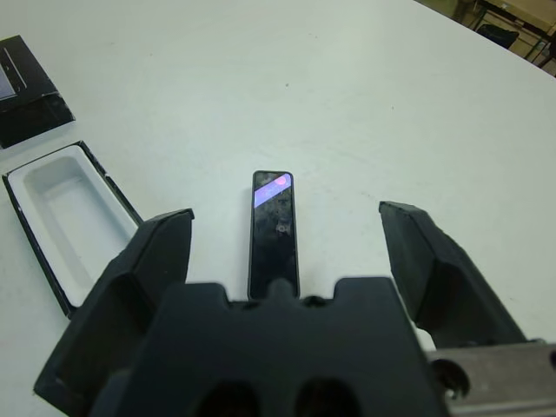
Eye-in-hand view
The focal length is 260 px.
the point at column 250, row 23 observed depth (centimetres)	32.4
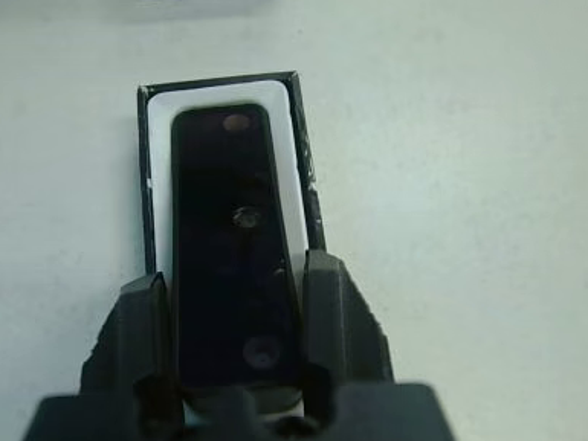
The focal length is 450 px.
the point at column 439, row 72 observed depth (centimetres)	17.8
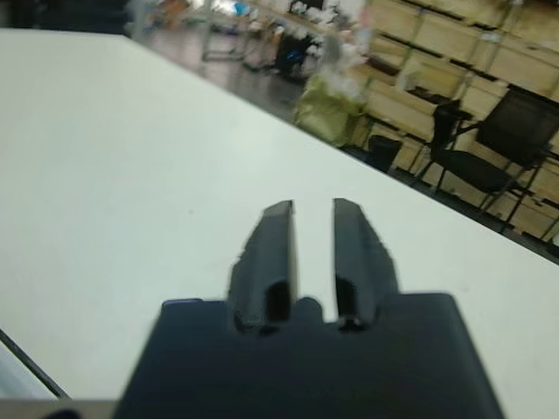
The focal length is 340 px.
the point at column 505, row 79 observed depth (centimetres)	222.9
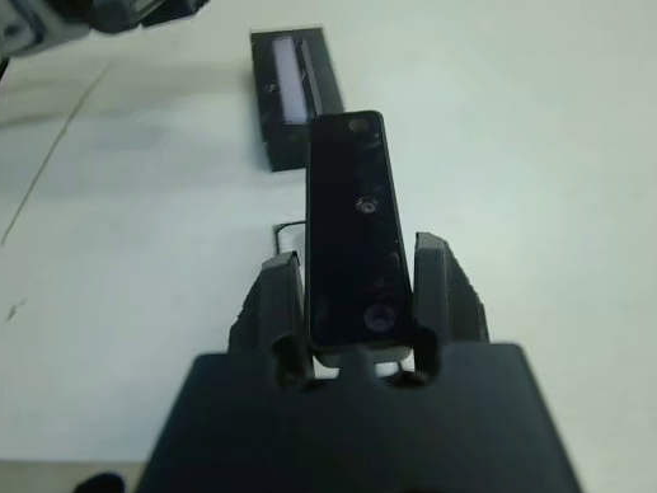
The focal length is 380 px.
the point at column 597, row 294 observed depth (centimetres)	19.4
